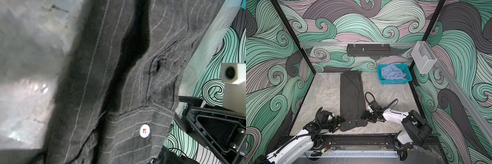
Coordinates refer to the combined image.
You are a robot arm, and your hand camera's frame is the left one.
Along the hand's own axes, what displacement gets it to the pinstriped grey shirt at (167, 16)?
right by 42mm, up by 75mm and forward by 41mm
